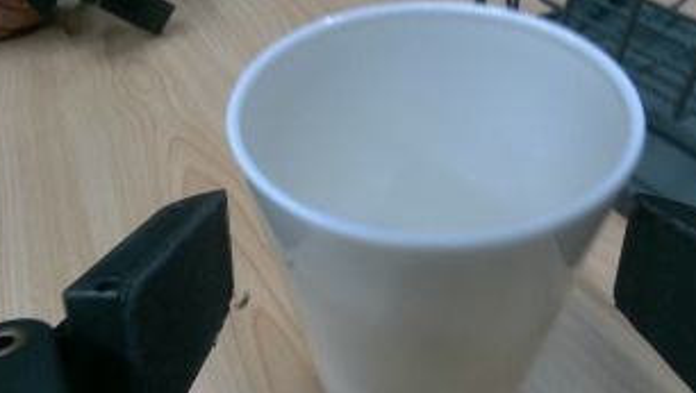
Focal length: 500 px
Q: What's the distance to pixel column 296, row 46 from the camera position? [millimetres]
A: 114 millimeters
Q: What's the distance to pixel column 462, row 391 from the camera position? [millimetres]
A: 109 millimeters
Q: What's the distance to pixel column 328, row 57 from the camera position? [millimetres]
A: 120 millimeters
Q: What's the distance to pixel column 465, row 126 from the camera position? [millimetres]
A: 131 millimeters
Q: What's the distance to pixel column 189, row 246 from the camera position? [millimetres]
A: 78 millimeters
